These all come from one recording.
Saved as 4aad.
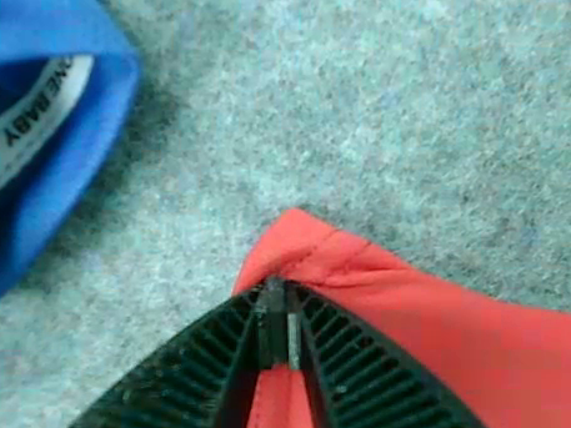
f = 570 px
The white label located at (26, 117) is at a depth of 0.11m.
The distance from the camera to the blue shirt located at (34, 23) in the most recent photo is 0.09m.
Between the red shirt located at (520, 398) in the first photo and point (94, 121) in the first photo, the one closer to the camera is point (94, 121) in the first photo.
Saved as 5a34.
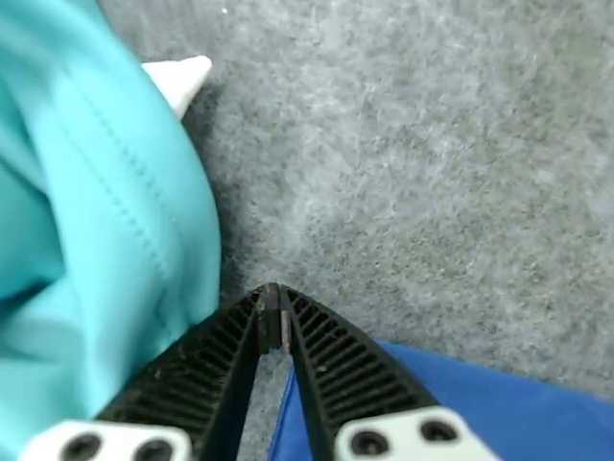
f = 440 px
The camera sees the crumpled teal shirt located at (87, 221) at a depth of 0.09m.
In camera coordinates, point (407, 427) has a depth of 0.07m.
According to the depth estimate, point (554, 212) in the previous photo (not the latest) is 0.13m from the camera.
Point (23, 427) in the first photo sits 0.14m from the camera.
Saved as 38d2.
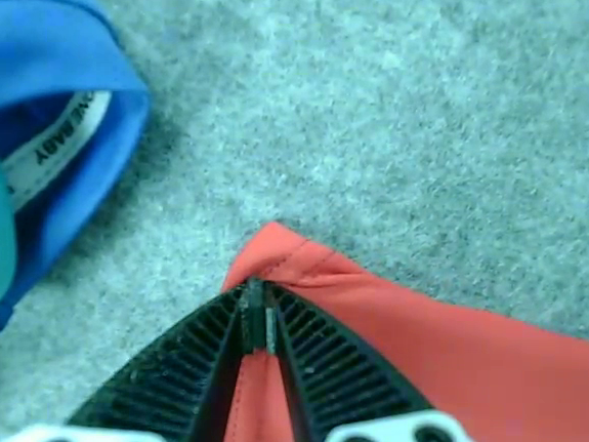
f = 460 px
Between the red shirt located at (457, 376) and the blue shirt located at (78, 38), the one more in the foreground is the blue shirt.
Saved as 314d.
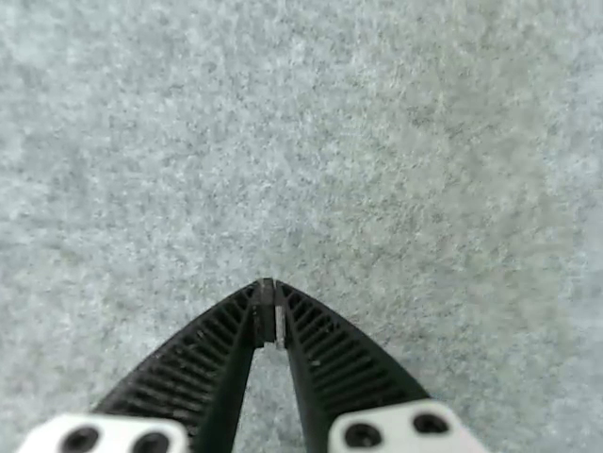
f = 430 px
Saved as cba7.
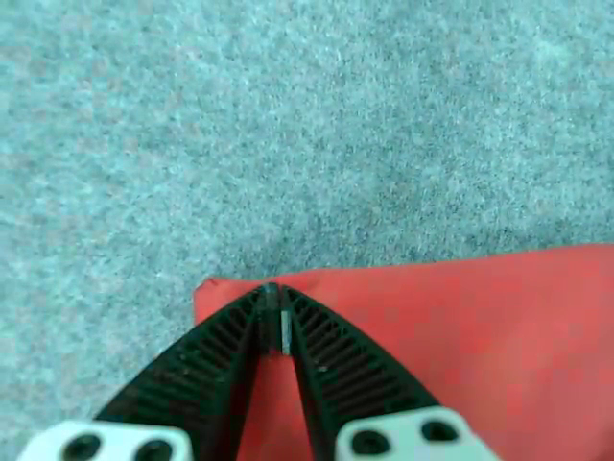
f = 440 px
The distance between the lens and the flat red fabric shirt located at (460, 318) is 0.14m.
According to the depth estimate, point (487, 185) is 0.16m from the camera.
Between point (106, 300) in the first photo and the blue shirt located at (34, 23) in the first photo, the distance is 0.06m.
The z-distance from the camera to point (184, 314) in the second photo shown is 0.11m.
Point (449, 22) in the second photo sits 0.12m from the camera.
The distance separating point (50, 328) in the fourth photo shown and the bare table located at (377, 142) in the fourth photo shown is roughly 0.11m.
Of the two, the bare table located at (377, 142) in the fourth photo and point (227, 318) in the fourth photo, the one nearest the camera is point (227, 318) in the fourth photo.
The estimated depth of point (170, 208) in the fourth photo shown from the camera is 0.12m.
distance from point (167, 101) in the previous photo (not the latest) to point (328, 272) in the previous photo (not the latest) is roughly 0.07m
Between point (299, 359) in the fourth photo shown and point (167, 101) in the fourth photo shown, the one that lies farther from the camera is point (167, 101) in the fourth photo shown.
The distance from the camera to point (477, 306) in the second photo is 0.13m.
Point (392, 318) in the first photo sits 0.13m from the camera.
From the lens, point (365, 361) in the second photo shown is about 0.09m away.
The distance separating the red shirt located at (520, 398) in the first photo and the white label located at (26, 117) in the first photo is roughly 0.12m.
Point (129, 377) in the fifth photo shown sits 0.13m from the camera.
